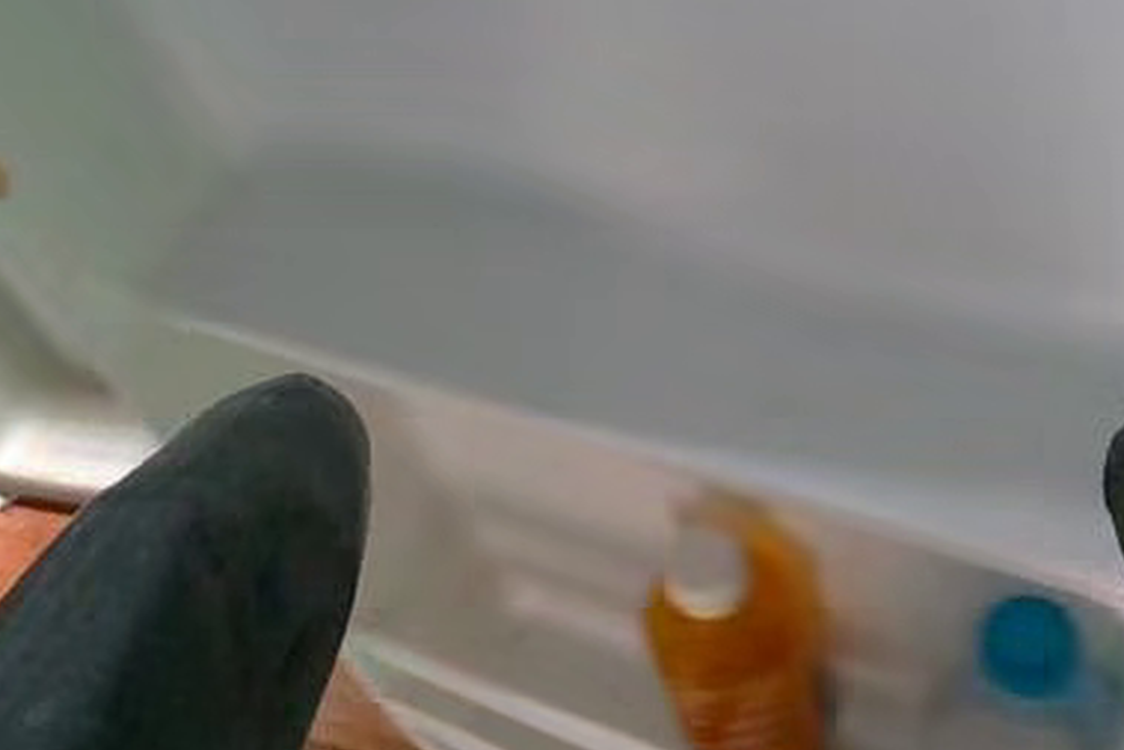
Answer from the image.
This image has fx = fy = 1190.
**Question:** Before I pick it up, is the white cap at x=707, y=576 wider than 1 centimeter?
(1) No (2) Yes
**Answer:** 2

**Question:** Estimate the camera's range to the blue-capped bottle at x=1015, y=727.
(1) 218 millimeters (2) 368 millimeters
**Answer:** 2

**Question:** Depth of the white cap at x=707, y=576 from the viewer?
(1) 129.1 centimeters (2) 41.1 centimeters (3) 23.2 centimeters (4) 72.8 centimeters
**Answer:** 2

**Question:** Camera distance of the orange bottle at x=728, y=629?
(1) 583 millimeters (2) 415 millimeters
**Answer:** 2

